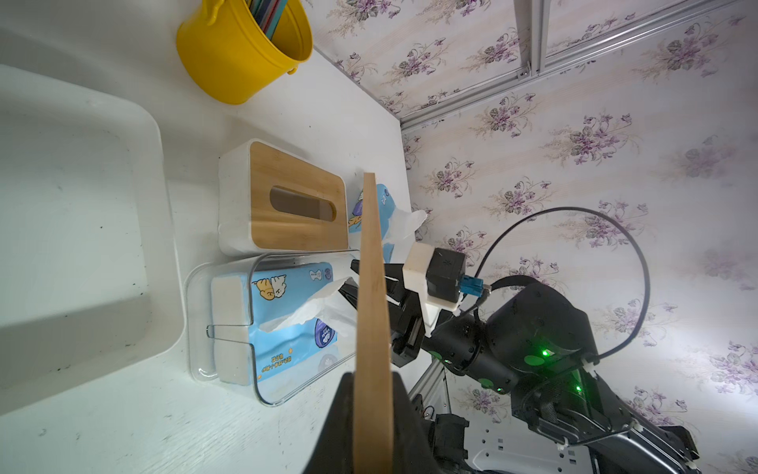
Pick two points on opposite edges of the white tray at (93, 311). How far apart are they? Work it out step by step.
True span ~ 19.0 cm
Opposite edges: (92, 90), (92, 379)
Span in the image = 379 - 90 = 289 px
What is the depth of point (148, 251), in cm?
23.7
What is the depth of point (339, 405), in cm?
7.6
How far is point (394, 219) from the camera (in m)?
0.536
